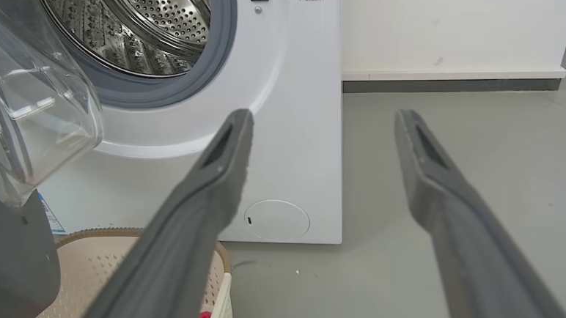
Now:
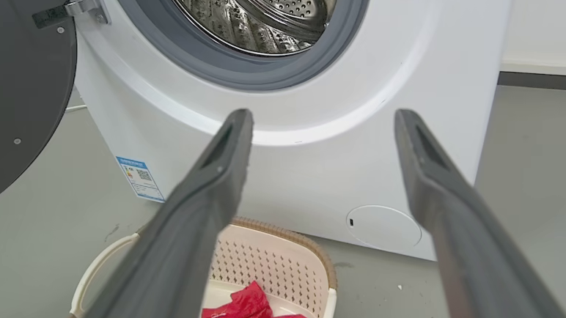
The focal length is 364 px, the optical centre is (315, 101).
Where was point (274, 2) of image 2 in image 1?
[170, 29]
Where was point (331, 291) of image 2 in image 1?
[227, 274]
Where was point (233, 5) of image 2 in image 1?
[128, 34]
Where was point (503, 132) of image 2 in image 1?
[384, 131]
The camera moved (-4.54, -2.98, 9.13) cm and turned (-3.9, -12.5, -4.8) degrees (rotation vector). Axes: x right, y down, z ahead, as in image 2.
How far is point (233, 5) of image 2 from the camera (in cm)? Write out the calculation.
In image 1: (128, 34)
Lens distortion: small
With the camera's turn undone = (128, 34) rotated by (3.9, 12.5, 4.8) degrees = (224, 3)
Disparity in x = 224 - 233 = -9 px, too small to triangulate
Estimated depth ≈ 77.3 cm
